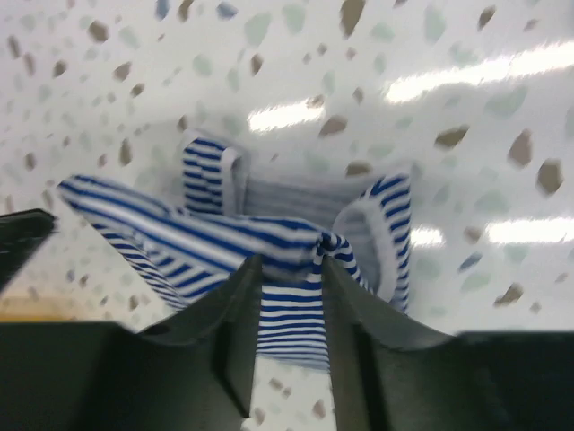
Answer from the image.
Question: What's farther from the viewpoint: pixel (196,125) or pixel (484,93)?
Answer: pixel (196,125)

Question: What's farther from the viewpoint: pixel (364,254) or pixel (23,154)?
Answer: pixel (23,154)

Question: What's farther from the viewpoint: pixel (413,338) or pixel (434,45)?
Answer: pixel (434,45)

